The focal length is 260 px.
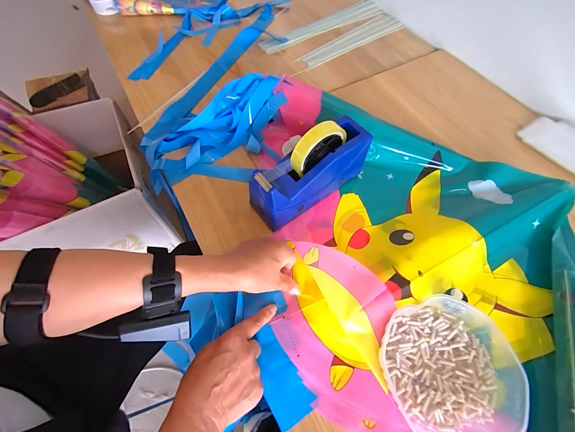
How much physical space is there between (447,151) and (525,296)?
0.865 feet

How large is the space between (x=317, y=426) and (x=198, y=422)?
0.144m

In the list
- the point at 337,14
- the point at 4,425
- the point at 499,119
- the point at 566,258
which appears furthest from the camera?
the point at 337,14

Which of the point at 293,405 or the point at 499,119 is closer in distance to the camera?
the point at 293,405

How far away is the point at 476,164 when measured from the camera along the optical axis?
0.467 m

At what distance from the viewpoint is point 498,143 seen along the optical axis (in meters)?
0.551

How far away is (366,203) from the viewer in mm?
469

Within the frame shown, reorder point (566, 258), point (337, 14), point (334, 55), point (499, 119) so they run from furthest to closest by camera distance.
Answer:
point (337, 14) > point (334, 55) > point (499, 119) > point (566, 258)

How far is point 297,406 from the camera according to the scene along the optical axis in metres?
0.313

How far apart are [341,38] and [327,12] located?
21.6cm

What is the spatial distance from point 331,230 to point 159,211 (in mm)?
465

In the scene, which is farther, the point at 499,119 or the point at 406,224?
the point at 499,119

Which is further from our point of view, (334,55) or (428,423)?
(334,55)

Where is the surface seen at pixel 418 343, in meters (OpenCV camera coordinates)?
(0.171, 0.167, 0.339)

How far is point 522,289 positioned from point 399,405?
0.832 ft

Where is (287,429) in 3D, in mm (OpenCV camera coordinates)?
(-1, 250, 304)

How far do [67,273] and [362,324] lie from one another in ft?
1.087

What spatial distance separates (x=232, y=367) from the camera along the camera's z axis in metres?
0.275

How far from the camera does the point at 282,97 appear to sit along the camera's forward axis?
0.478 meters

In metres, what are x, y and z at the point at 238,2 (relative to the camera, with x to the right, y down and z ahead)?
(-0.175, -0.763, 0.927)

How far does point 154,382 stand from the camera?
75.1 centimetres

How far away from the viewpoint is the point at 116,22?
0.766 meters

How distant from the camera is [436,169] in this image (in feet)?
1.572
